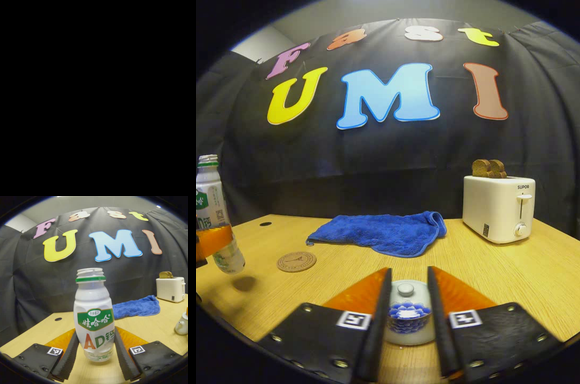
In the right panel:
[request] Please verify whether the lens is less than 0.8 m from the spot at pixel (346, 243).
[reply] Yes.
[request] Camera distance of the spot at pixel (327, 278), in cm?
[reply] Around 25.1 cm.
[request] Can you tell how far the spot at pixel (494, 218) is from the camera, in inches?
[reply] Around 12.7 in.
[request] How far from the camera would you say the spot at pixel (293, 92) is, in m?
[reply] Around 0.563 m.
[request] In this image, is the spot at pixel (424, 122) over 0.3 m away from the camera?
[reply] Yes.
